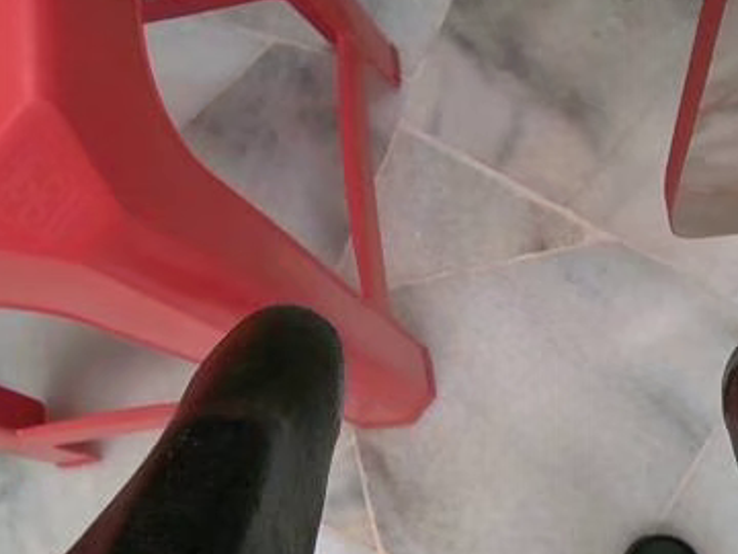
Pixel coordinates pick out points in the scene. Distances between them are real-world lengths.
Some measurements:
Calculate the distance from the spot at pixel (x=575, y=444) to the spot at pixel (x=638, y=17).
0.359 meters
Tell me how far into the scene the spot at pixel (x=575, y=444) sits, measured from the camera.
0.625 meters
What distance separates the spot at pixel (x=638, y=17) from the camera?
0.686 meters
How far is the spot at pixel (x=447, y=161) from where the picture was taken?
0.703 meters
I'd like the distance from the camera to the spot at pixel (x=554, y=23).
0.705 meters
Measure the spot at pixel (x=447, y=161) to the spot at pixel (x=554, y=23), straight line.
0.149 meters
is the spot at pixel (x=417, y=265) further away than 1.3 meters from cam
no
